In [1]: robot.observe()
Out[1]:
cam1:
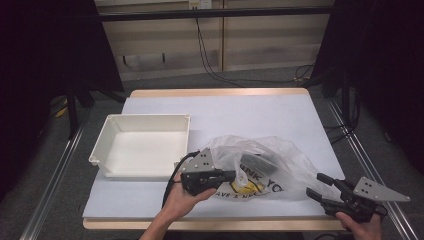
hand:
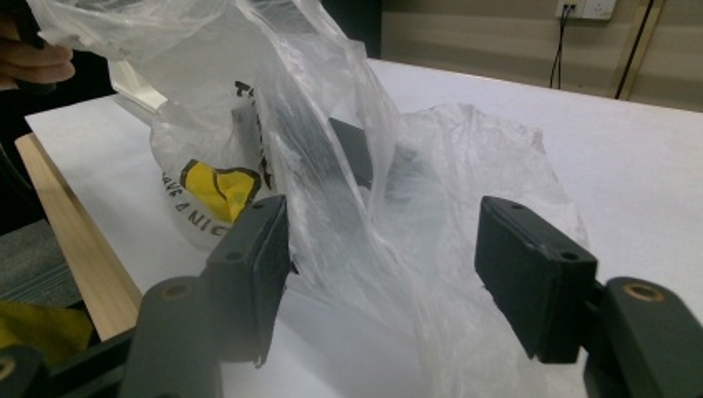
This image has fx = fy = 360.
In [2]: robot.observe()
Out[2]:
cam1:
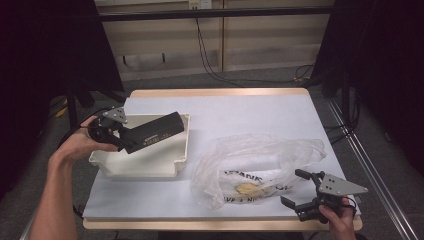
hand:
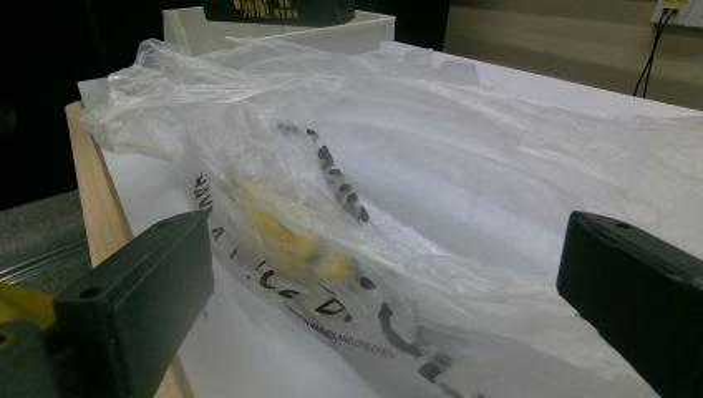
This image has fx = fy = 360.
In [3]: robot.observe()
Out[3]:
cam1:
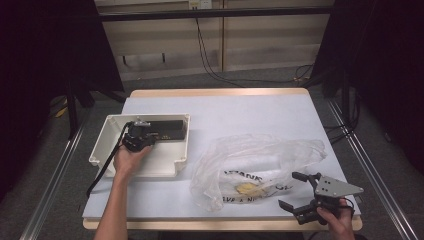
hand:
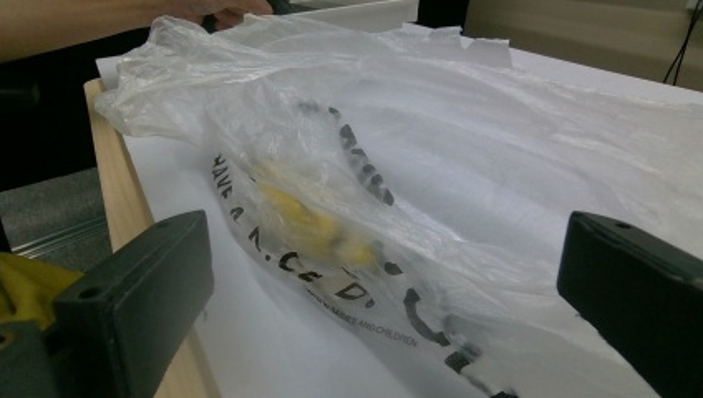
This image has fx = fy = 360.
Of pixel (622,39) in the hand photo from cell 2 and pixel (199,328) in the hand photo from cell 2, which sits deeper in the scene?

Pixel (622,39) in the hand photo from cell 2

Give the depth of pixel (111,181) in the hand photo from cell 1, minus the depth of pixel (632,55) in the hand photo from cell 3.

-0.888m

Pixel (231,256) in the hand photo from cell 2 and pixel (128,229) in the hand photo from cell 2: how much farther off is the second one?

~0.042m

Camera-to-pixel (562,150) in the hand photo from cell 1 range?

~0.334m

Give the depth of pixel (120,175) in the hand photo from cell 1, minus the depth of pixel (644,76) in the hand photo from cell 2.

-0.859m

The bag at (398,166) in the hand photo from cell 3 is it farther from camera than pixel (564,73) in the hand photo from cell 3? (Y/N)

N

